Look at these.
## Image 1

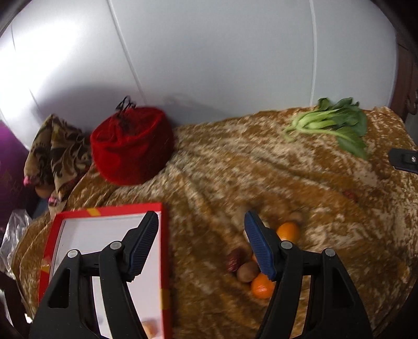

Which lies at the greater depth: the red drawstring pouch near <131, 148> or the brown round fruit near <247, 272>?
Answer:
red drawstring pouch
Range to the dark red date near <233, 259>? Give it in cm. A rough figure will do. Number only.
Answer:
16
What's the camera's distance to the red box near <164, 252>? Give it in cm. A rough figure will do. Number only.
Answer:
18
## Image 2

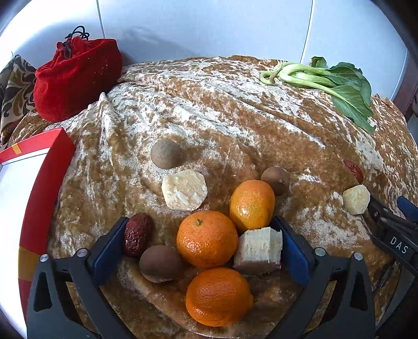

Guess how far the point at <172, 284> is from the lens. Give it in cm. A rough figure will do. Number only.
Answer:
8
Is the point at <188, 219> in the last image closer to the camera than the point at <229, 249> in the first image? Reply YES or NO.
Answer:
YES
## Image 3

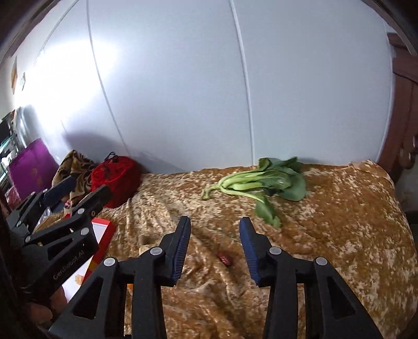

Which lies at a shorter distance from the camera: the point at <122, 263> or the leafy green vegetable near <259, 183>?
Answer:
point at <122, 263>
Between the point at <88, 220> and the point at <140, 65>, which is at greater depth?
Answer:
point at <140, 65>
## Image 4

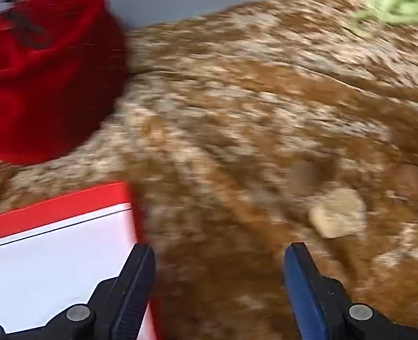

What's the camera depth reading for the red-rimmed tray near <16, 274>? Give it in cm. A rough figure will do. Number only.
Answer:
19
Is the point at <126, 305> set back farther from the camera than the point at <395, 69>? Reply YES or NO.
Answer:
NO
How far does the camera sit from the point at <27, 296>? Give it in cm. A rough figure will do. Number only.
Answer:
18
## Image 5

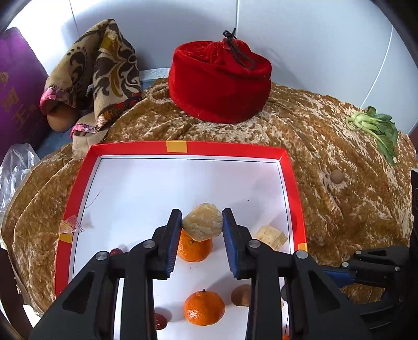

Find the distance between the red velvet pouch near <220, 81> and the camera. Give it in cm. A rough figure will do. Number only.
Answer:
18
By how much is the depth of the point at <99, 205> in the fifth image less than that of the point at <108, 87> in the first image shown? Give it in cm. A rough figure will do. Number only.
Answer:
12
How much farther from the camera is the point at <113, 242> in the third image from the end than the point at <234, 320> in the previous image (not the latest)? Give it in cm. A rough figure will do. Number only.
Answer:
15
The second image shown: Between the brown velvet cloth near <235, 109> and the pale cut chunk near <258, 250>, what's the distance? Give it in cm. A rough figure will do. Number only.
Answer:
12
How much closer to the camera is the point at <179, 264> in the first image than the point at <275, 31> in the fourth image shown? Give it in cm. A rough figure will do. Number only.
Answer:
11
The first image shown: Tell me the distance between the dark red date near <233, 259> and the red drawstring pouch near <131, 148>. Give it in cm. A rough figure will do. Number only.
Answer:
22
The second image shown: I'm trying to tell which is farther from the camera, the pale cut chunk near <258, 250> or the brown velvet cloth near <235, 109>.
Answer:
brown velvet cloth
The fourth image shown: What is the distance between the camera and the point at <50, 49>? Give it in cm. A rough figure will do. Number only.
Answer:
20
